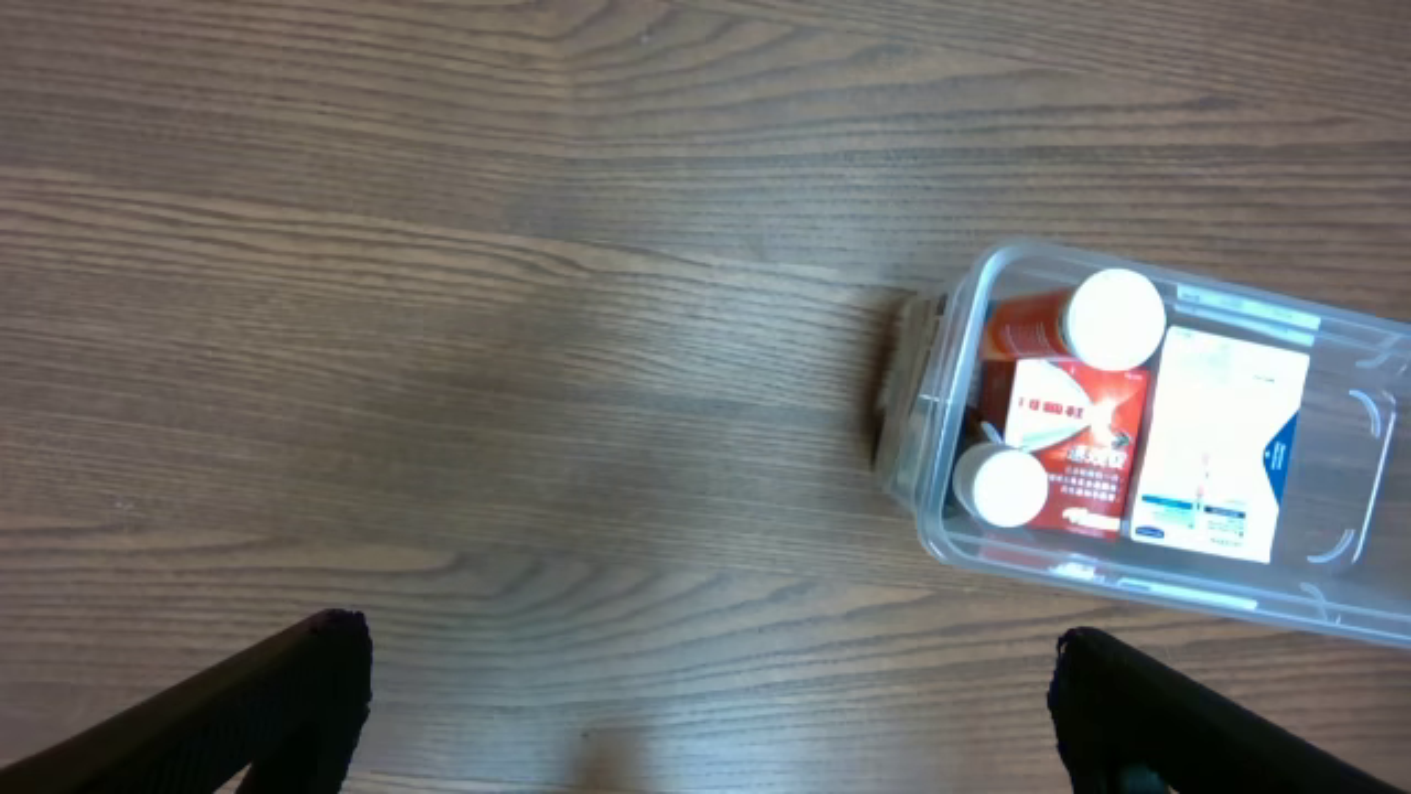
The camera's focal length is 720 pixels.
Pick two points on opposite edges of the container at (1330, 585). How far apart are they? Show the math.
Actual size ≈ 14.1 cm
Opposite edges: (1130, 598), (1194, 276)
Size in the image = √((1194 - 1130)² + (598 - 276)²) = 328 px
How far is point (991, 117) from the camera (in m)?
0.372
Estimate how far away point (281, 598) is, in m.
0.355
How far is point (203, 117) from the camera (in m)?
0.336
